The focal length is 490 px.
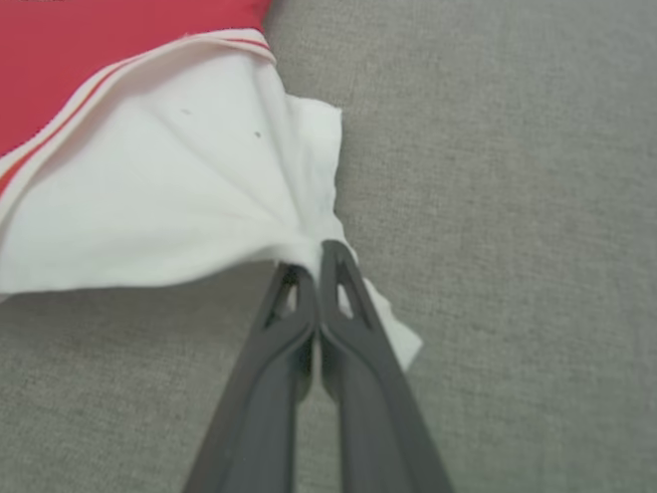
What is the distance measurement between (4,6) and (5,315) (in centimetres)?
17.2

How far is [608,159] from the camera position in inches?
7.97

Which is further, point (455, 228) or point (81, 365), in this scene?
point (455, 228)

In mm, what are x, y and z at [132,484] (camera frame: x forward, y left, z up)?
(138, 56, -68)

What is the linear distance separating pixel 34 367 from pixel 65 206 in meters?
0.05

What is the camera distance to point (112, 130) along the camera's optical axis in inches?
6.28

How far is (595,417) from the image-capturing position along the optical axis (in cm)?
15.1

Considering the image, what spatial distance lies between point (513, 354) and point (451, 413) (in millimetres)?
29

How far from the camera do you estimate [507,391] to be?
0.502ft

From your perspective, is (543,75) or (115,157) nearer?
(115,157)

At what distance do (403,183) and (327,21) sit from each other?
110 mm

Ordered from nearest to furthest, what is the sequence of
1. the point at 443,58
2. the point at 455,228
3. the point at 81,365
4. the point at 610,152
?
the point at 81,365, the point at 455,228, the point at 610,152, the point at 443,58

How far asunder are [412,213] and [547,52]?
0.418 feet

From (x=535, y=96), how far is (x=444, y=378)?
141mm

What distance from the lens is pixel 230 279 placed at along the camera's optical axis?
0.17m

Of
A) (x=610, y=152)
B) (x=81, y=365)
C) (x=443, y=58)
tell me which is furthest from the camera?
(x=443, y=58)

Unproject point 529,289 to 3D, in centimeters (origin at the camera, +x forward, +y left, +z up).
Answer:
(17.0, -7.0, -1.5)

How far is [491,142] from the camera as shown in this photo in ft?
0.67

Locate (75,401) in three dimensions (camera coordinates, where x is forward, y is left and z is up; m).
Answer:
(0.147, 0.078, -0.048)

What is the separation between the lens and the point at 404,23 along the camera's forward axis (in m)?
0.25

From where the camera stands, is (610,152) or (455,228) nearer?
(455,228)

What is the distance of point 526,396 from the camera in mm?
153

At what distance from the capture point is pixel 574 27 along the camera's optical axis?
0.833 feet
